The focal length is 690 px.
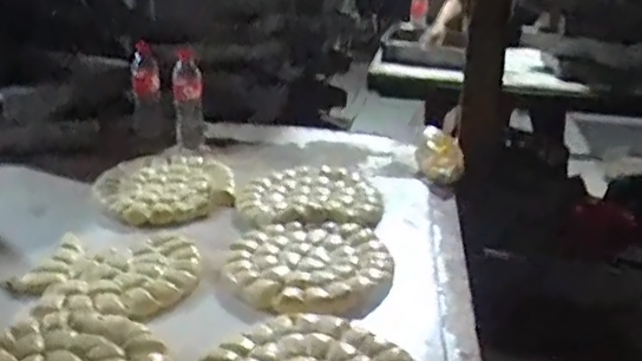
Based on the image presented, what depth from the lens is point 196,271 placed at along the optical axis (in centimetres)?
105.6

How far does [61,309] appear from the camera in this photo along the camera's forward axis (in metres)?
0.913

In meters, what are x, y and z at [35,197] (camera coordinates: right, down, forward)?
(-0.518, 0.031, 1.236)

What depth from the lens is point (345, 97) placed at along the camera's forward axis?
2825mm

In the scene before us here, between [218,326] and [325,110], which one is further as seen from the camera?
[325,110]

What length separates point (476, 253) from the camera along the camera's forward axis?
2.614 m

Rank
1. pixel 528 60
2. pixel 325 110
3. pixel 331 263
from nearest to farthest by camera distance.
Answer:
pixel 331 263 → pixel 528 60 → pixel 325 110

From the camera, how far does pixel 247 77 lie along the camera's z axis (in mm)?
1877

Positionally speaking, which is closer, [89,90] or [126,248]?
[126,248]

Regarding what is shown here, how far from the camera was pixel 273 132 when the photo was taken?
1705mm

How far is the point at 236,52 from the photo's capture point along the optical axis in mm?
1780

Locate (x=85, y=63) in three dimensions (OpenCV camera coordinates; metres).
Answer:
(-0.544, -0.271, 1.577)

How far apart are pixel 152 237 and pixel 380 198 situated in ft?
1.442

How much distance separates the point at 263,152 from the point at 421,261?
67.2cm

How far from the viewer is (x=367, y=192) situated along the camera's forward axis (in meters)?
1.364

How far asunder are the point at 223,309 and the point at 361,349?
22.4 centimetres

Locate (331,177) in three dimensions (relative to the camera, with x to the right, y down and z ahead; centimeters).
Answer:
(2.0, -0.6, 139.4)

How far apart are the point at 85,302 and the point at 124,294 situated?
0.056 metres

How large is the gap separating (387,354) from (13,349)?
0.467 metres

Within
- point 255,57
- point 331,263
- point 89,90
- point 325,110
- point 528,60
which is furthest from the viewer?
point 325,110

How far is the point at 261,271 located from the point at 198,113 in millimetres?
637

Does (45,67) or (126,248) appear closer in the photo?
(126,248)

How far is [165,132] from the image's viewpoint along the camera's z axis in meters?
1.618
